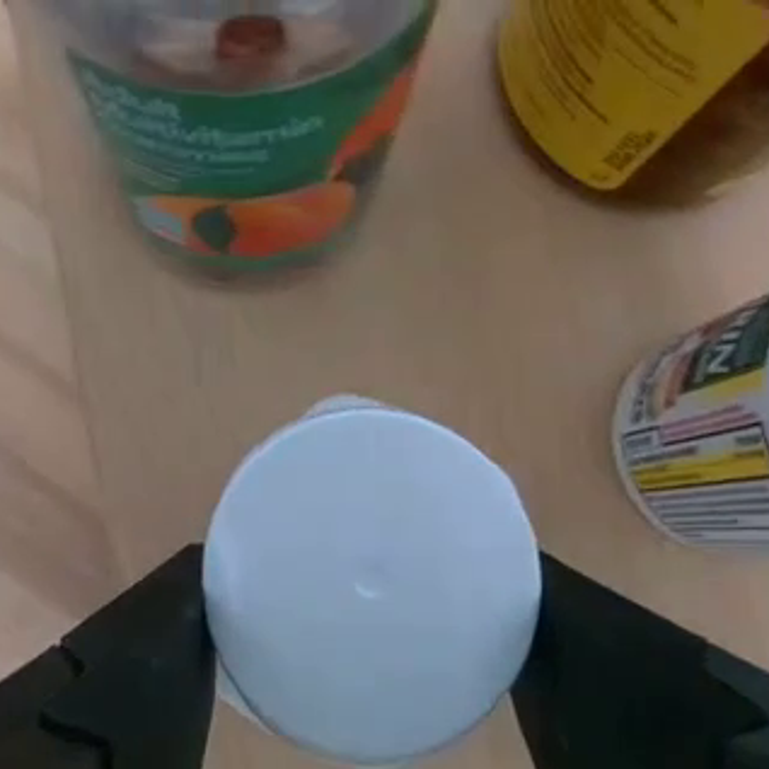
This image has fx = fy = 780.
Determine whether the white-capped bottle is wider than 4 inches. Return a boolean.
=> False
